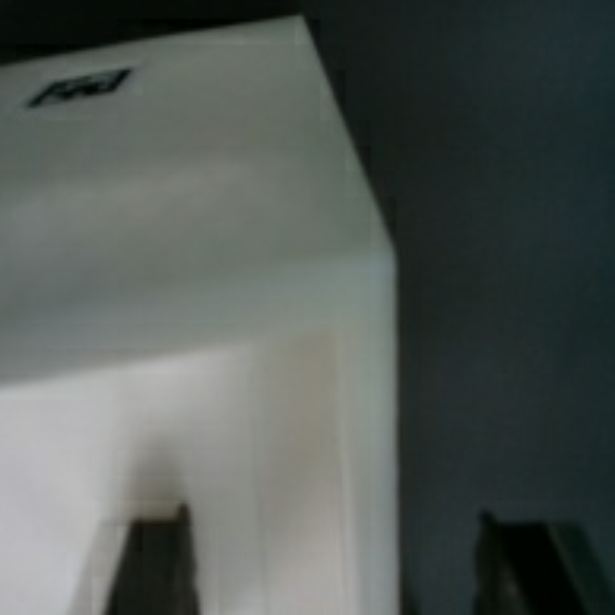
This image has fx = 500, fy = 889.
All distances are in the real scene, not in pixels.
The estimated distance from the spot at (x=569, y=58) to the spot at (x=467, y=109) is 0.035 m.
Checking the spot at (x=550, y=454) against the spot at (x=496, y=20), the farther from the camera turns out to be the spot at (x=550, y=454).
The camera is separated from the spot at (x=467, y=109) by 0.169 m.
The spot at (x=603, y=153) has a depth from the camera of 0.177 m.
From the lens, the spot at (x=569, y=58) is about 0.168 m away.
